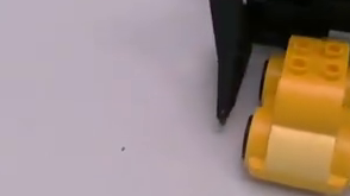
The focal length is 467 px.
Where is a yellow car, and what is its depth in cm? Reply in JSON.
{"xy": [304, 117], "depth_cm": 23.7}
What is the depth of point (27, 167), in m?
0.292
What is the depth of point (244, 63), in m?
0.313
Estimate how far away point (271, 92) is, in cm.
26.7
